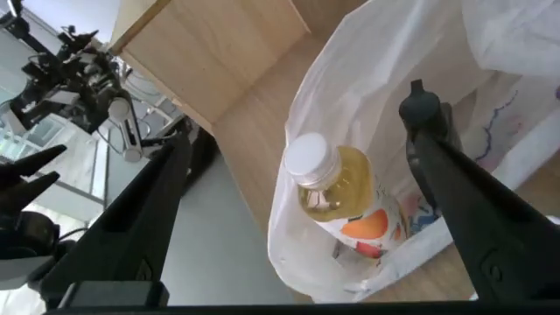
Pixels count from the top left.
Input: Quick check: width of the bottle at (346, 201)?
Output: 64 mm.
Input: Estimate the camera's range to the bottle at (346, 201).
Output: 235 mm.
